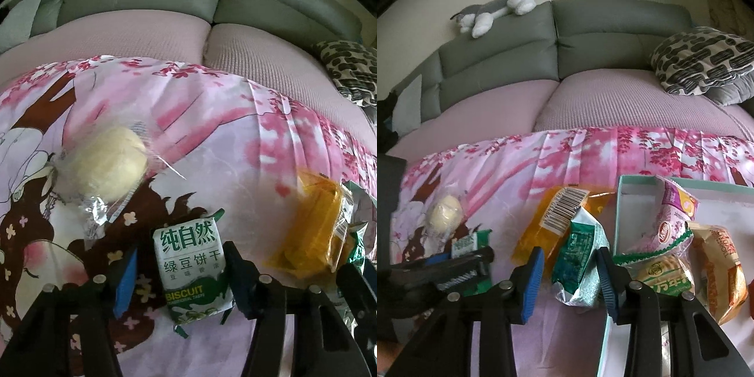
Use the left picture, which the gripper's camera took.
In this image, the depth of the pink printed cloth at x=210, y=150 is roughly 15.5 cm.
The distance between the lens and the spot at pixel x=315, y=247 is 9.3 cm.
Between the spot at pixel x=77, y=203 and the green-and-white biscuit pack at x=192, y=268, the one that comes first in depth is the green-and-white biscuit pack at x=192, y=268.
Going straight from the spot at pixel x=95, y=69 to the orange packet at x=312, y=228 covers 30.3 cm.
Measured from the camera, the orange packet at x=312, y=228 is 10.2 cm away.
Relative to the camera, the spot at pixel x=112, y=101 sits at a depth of 15.7 cm.
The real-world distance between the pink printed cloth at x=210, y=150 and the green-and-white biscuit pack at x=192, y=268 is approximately 10.0 cm.
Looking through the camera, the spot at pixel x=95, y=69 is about 18.5 cm away.
